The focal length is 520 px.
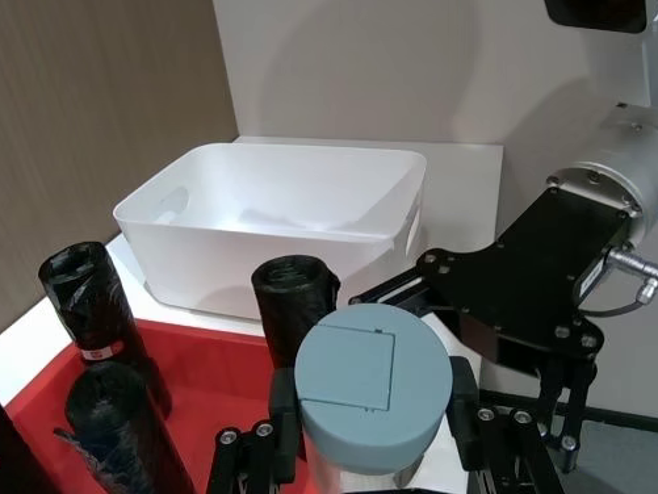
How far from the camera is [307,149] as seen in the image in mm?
629

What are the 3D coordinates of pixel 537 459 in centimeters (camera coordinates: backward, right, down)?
(-14.7, 5.9, 6.0)

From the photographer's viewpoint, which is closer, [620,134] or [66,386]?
[620,134]

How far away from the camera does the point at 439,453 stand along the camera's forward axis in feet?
1.318

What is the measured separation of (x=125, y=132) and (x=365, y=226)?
14.20 inches

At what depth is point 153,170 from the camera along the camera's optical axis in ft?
2.575

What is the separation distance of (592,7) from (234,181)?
54.5 centimetres

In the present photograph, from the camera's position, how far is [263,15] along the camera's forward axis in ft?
2.794

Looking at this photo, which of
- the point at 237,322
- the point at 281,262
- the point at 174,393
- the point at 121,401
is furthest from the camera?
the point at 237,322

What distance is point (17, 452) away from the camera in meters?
0.341

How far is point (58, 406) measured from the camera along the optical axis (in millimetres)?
418

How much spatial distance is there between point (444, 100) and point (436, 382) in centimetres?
74.7

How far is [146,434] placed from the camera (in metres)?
0.269

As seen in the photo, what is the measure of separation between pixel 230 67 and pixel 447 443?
0.752m

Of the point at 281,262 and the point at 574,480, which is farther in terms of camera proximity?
the point at 574,480

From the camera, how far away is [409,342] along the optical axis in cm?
17.3

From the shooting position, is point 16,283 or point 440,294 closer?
point 440,294

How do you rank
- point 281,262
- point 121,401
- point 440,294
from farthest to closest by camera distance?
point 281,262 > point 121,401 > point 440,294

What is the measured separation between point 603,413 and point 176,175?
1.039 meters

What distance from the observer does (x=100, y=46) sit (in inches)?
25.95

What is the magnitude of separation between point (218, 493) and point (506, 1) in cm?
77.7

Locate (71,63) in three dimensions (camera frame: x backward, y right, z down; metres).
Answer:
(-0.622, -0.311, -0.222)

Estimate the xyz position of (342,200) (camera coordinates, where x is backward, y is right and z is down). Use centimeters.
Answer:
(-65.8, 1.7, -6.0)
